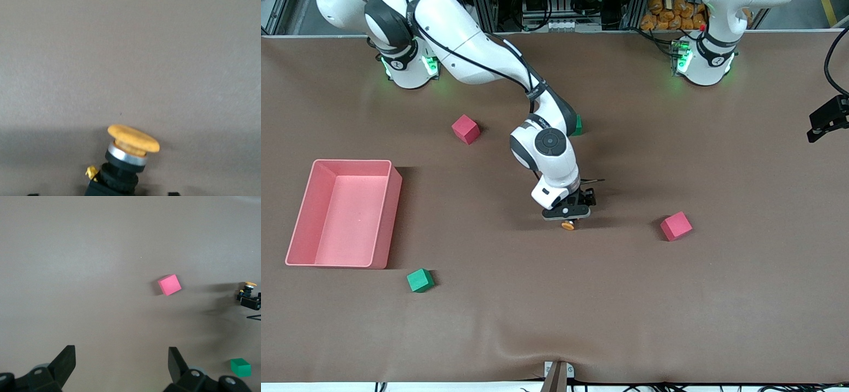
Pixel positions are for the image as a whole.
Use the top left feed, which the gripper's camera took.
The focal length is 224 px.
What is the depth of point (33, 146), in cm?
19.0
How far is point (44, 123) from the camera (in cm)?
18.9
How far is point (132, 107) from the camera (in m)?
0.18
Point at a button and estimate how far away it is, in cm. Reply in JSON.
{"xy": [118, 179], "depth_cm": 15.1}
